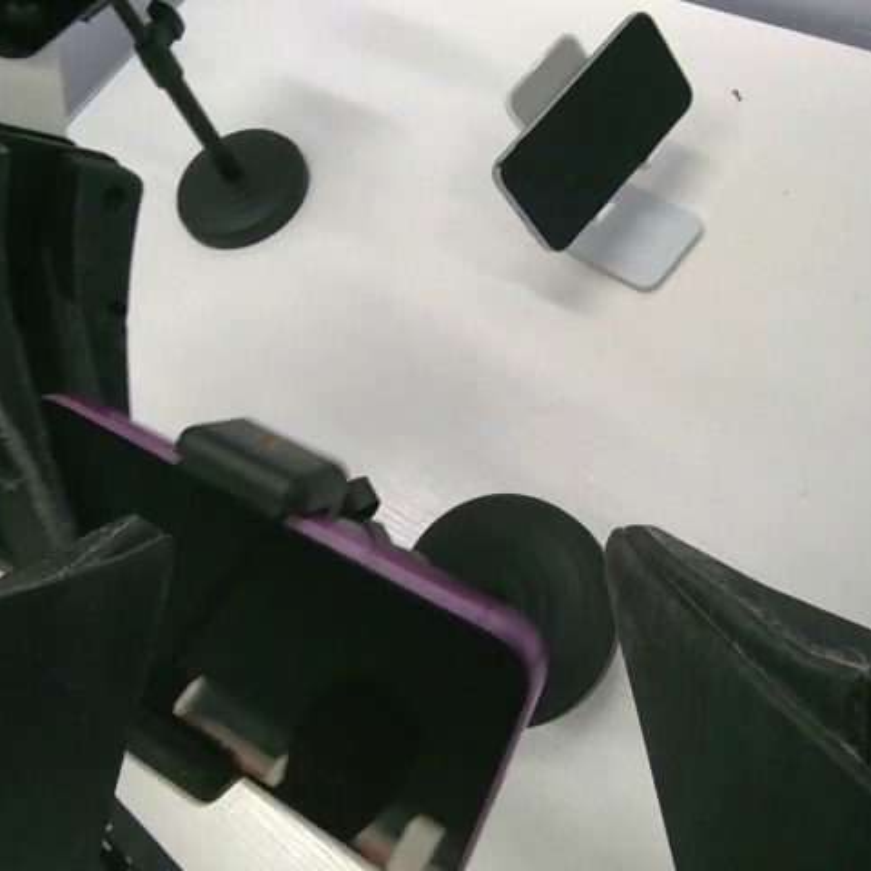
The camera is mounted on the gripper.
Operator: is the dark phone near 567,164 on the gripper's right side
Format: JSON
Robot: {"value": true}
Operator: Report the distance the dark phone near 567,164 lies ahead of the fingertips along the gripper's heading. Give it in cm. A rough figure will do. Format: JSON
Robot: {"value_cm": 34}
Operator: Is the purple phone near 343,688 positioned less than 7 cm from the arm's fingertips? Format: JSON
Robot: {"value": true}
